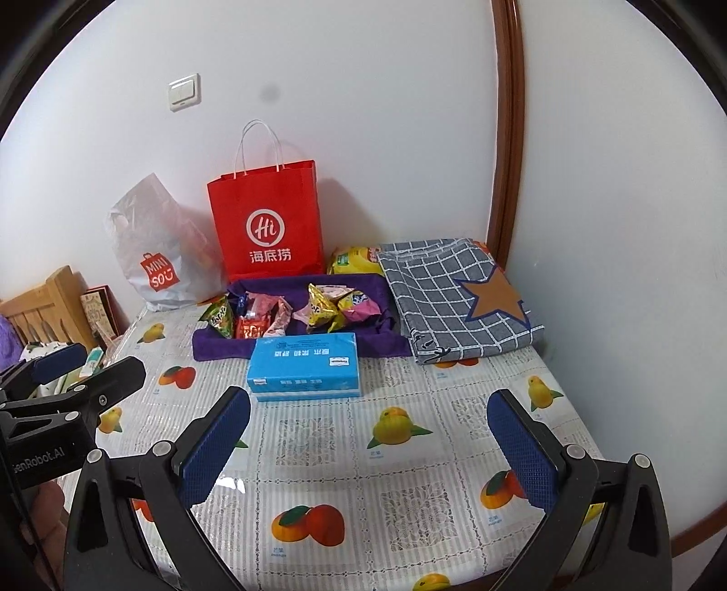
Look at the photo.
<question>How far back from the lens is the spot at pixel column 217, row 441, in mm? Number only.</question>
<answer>77</answer>
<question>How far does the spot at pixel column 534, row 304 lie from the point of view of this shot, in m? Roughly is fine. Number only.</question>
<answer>0.62</answer>
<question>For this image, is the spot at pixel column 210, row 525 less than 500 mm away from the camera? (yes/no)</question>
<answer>Yes.</answer>
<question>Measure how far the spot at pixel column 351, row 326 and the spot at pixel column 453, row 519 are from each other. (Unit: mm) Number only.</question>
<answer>358</answer>
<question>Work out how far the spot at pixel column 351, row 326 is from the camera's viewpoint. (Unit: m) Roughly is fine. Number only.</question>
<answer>0.50</answer>
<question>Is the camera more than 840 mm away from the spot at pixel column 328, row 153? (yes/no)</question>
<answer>No.</answer>
